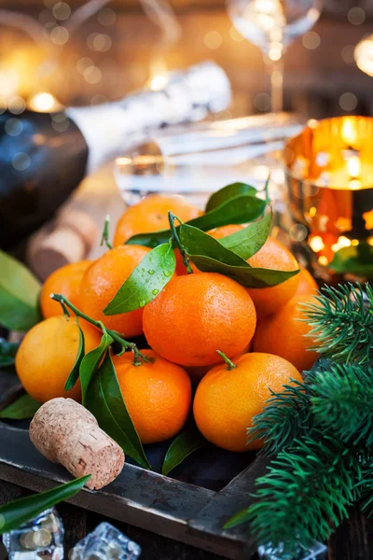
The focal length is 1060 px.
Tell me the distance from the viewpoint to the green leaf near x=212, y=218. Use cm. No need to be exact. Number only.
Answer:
61
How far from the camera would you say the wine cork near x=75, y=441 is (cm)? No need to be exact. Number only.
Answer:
52
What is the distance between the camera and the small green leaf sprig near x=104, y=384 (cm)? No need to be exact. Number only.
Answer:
55
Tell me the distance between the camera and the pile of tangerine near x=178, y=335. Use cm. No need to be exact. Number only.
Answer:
55
